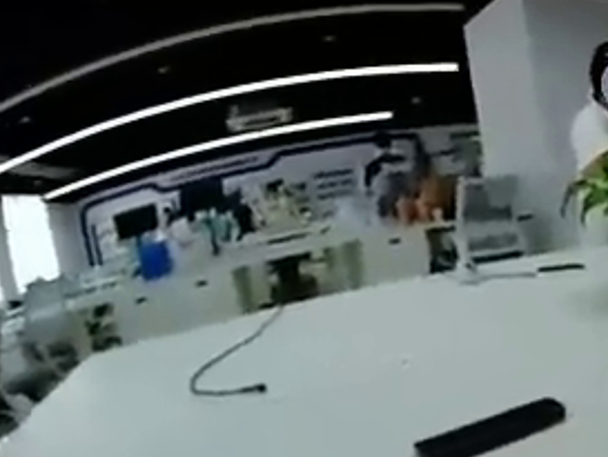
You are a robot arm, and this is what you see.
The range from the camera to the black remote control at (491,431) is 36.7 centimeters.
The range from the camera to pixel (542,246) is 284.1 centimeters.
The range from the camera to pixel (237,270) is 280.4 centimeters.
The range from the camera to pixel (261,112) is 500.5 centimeters.
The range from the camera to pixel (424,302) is 91.5 centimeters.
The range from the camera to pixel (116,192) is 517.3 centimeters.
